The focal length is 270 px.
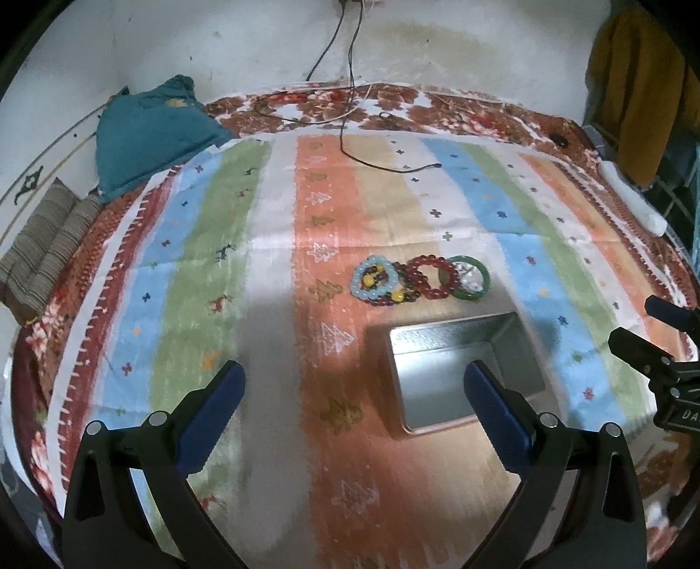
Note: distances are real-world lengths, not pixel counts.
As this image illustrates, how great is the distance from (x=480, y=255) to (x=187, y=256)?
445 mm

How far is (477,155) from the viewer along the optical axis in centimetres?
59.9

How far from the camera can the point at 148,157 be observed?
485 millimetres

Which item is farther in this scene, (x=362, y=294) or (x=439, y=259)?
(x=439, y=259)

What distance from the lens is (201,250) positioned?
1.176 ft

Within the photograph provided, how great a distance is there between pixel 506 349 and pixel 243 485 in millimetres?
298

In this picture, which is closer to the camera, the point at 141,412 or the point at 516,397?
the point at 516,397

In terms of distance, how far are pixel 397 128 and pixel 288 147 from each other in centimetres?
31.7

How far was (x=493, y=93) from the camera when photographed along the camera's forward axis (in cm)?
78.4

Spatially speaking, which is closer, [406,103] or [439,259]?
[439,259]

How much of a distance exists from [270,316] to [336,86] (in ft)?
2.889

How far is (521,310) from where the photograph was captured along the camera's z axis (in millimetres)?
318

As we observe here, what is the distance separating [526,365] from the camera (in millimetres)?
220

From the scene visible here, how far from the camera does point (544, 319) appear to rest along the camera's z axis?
30.9 centimetres

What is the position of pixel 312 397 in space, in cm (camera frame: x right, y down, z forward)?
(-4.0, 10.4, 24.3)

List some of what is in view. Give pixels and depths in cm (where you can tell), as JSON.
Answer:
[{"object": "striped folded cloth", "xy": [44, 236]}, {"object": "empty metal tin", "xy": [459, 368]}, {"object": "green bangle", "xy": [470, 277]}, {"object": "black cable", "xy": [348, 107]}, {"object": "teal cushion", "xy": [149, 136], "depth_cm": 48.7}]

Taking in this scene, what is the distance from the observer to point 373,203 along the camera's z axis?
0.437 metres

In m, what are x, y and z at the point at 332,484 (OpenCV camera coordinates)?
(-0.020, 0.173, 0.192)
